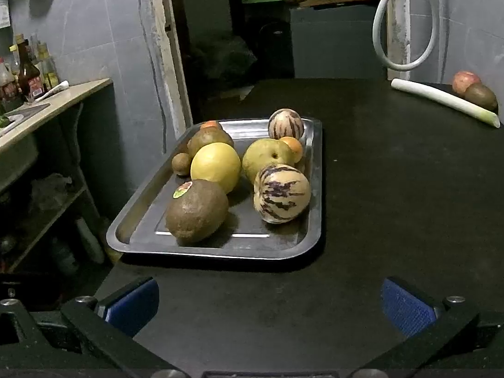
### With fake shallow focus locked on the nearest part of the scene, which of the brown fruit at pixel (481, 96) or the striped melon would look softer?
the brown fruit

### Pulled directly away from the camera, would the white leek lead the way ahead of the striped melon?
yes

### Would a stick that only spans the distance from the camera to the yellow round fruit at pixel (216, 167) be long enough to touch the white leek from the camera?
no

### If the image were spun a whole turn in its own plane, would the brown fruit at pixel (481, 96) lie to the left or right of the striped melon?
right

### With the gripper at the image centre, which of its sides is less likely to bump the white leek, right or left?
left

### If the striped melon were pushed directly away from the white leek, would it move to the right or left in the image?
left

